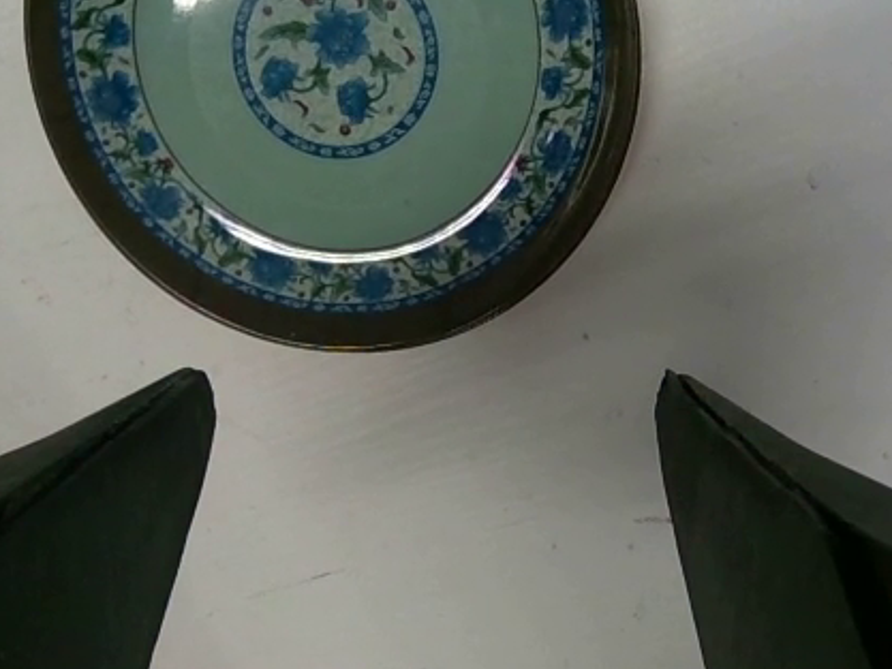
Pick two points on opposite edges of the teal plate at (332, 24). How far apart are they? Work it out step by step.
Physical span ~ 15.1 cm
Edge pixels: (31, 61), (638, 61)
Span in pixels = 638 - 31 = 607 px
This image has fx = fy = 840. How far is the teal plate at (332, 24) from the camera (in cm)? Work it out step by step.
Depth = focal length * physical span / span in pixels = 840 * 15.1 / 607 = 20.9 cm
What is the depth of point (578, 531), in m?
0.269
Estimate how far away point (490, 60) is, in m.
0.214
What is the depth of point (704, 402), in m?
0.126
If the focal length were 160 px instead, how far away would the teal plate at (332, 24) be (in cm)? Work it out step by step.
Depth = focal length * physical span / span in pixels = 160 * 15.1 / 607 = 4.0 cm
